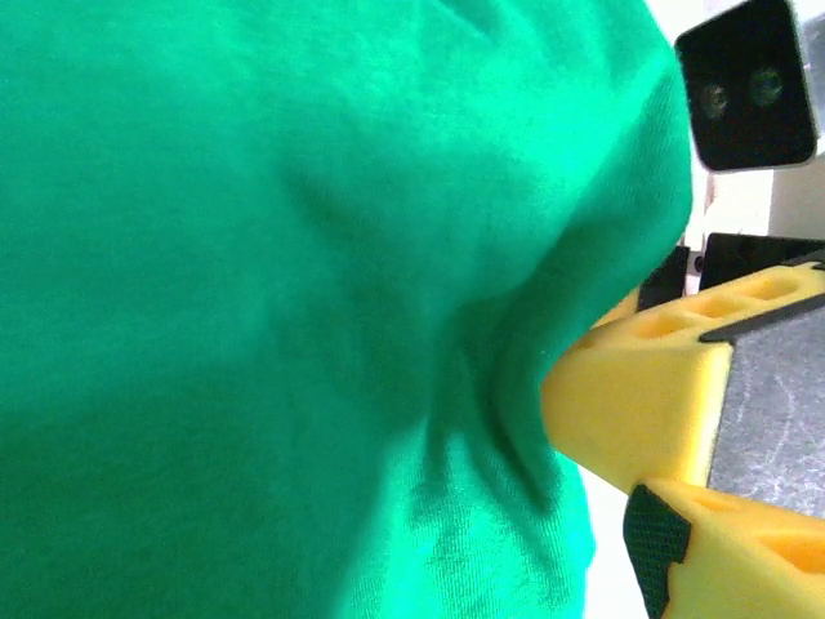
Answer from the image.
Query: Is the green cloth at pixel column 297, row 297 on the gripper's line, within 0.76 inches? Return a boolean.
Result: False
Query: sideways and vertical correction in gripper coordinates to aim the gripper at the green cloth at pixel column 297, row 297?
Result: 0.9 inches left, then 1.2 inches up.
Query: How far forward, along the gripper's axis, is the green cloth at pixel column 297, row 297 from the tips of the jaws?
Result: 1.0 inches.
